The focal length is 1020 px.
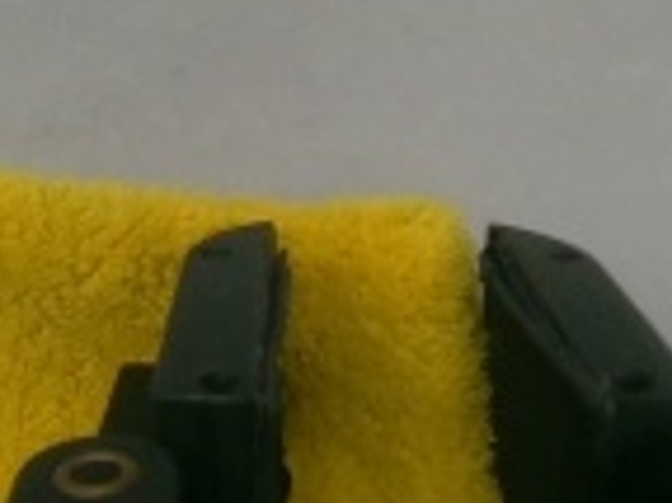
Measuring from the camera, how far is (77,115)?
13.1 cm

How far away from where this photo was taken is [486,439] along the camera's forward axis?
0.092 m

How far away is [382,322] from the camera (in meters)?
0.095

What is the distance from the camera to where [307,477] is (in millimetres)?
93

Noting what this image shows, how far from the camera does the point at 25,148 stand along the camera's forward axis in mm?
129

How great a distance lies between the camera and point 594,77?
13.9 cm

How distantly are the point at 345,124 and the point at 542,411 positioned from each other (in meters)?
0.062

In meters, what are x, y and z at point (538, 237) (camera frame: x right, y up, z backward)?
(0.019, 0.001, -0.098)

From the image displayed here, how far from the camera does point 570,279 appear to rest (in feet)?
0.295

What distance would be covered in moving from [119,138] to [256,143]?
0.69 inches

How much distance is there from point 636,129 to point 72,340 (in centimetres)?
8.0

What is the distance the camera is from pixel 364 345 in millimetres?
95

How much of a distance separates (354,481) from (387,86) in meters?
0.061

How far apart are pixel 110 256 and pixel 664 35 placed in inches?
3.45

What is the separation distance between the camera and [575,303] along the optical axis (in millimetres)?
86

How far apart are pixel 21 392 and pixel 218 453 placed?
31 mm

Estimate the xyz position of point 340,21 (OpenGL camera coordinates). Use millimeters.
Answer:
(0, 32, -140)

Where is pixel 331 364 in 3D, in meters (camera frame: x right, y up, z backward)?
(-0.001, -0.011, -0.096)
